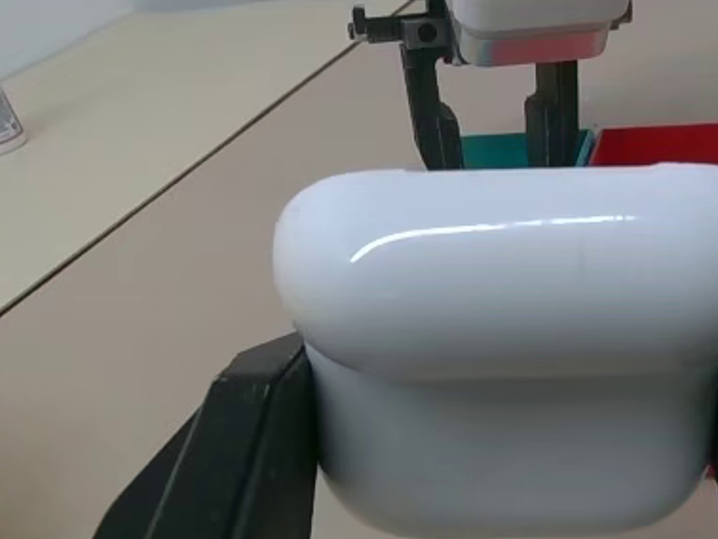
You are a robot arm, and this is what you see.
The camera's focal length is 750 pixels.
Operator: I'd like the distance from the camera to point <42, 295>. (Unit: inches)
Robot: About 14 inches
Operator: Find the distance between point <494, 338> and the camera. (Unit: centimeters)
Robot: About 7 centimeters
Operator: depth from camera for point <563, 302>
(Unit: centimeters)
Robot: About 7 centimeters
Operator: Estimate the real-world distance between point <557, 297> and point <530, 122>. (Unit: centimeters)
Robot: About 20 centimeters
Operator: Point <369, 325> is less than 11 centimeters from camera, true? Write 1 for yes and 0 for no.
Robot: 1
